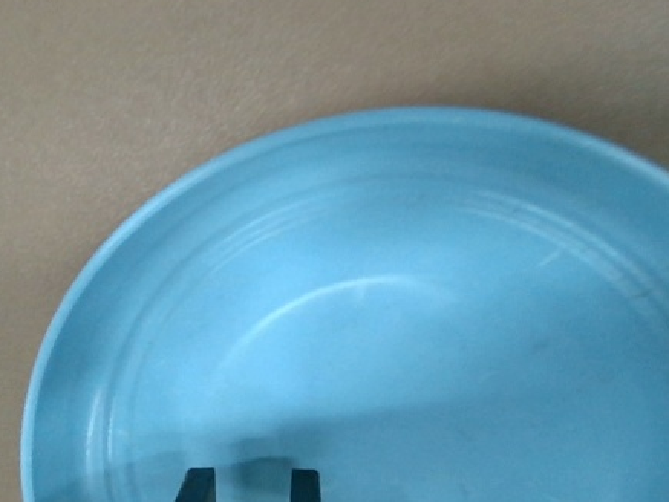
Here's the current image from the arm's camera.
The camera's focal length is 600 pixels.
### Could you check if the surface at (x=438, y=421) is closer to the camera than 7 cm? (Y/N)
N

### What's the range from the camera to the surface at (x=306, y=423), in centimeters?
16.2 cm

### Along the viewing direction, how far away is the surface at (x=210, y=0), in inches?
6.0 in

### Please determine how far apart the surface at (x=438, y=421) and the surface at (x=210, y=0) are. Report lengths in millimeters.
124 mm

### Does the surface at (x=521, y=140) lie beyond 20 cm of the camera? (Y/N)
N

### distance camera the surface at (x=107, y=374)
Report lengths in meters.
0.156 m

